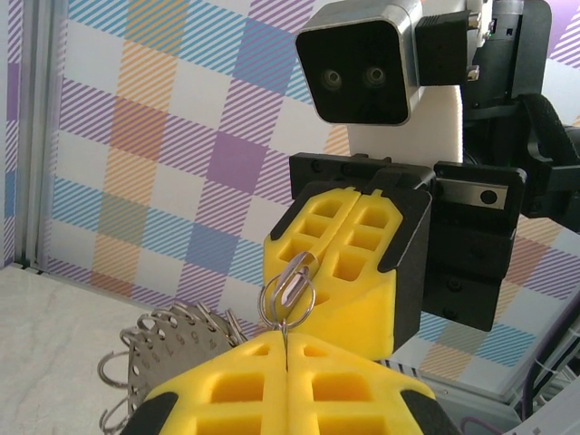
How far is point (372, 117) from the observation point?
142 millimetres

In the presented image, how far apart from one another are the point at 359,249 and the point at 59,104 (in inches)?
25.75

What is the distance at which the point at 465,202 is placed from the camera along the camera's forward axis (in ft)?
0.481

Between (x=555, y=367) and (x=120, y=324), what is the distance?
0.819 meters

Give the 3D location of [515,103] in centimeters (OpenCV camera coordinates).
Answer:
(13.1, -6.6, 20.1)

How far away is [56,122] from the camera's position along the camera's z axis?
0.603 meters

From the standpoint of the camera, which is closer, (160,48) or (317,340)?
(317,340)

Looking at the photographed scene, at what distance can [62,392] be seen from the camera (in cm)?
46.4

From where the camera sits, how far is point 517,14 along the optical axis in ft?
0.588

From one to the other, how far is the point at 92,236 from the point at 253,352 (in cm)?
70.5

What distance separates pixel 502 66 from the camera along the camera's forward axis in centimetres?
18.6

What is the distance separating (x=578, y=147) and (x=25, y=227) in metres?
0.789

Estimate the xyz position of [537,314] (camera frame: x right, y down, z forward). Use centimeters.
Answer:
(48.6, 18.3, 67.6)

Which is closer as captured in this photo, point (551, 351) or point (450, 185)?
point (450, 185)

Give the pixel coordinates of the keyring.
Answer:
(145, 322)

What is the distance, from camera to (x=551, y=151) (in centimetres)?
20.0

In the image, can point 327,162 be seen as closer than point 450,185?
No

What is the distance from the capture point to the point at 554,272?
642 mm
